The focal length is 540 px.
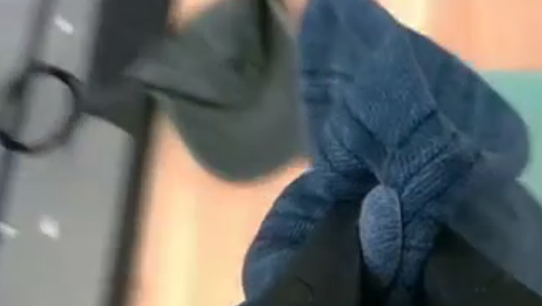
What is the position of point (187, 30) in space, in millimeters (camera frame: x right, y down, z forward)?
(-92, -137, 605)

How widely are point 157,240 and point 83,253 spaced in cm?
119.3

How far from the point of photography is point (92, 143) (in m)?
1.777

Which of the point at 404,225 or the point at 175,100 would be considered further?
the point at 175,100

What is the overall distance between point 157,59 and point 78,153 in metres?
1.282

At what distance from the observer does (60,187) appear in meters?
1.774

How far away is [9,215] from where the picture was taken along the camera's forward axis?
1.819 m

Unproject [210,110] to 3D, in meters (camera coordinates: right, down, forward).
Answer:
(-0.062, -0.045, 0.571)

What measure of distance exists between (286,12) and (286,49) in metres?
0.043

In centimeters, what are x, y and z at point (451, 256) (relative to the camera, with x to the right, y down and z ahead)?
(2.7, 1.5, 7.8)

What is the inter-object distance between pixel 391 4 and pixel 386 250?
511 mm

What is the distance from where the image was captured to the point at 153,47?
63.5 cm

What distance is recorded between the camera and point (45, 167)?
1821 millimetres

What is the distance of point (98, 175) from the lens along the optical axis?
68.03 inches

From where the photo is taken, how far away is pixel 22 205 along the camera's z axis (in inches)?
71.34

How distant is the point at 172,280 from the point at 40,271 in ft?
4.316

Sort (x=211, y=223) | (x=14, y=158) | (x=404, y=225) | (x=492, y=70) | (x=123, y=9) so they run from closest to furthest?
(x=404, y=225)
(x=492, y=70)
(x=211, y=223)
(x=123, y=9)
(x=14, y=158)

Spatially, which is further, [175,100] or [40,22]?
[40,22]

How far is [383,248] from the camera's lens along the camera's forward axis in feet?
0.279

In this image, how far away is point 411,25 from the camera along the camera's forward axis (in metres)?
0.538

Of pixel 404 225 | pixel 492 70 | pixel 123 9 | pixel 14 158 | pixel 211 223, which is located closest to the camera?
pixel 404 225

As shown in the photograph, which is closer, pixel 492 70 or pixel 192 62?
pixel 492 70

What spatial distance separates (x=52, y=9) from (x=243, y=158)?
176.5cm
